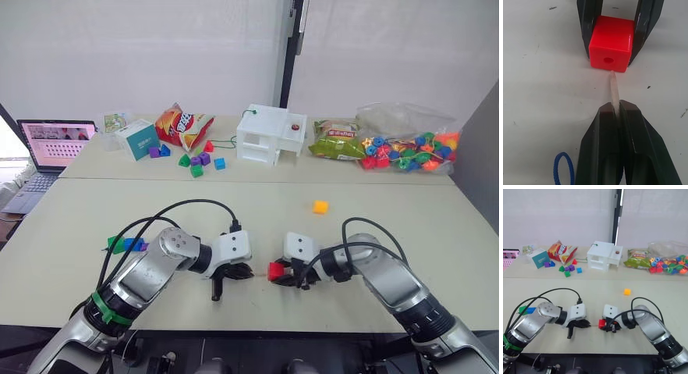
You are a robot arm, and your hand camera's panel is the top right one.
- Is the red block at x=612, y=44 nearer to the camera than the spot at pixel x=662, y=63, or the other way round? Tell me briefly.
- Should be the red block at x=612, y=44.
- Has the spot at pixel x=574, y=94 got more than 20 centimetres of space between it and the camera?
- no
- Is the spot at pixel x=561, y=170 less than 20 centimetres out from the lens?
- yes
